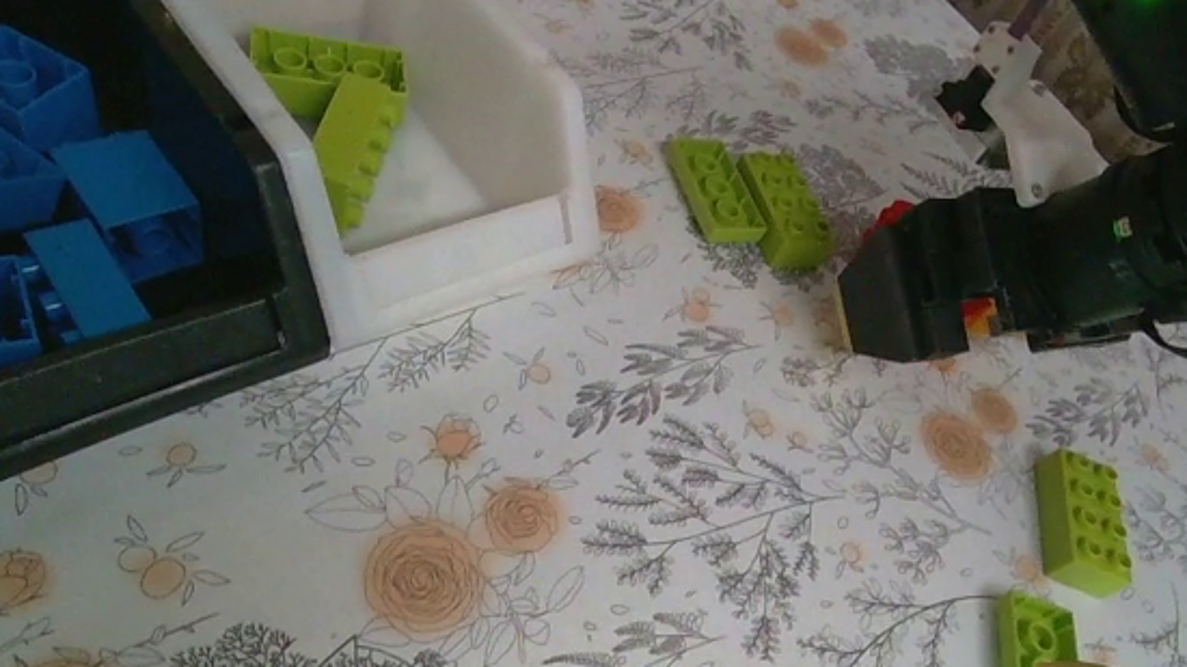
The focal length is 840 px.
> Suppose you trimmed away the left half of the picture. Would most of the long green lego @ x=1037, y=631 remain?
yes
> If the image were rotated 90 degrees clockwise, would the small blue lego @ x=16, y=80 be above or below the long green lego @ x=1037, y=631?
above
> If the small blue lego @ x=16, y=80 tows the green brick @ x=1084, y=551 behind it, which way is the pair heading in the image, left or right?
left
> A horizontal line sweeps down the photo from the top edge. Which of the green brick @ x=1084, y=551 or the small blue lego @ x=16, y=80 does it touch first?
the small blue lego
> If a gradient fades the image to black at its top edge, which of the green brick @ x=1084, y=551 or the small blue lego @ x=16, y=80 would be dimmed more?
the small blue lego
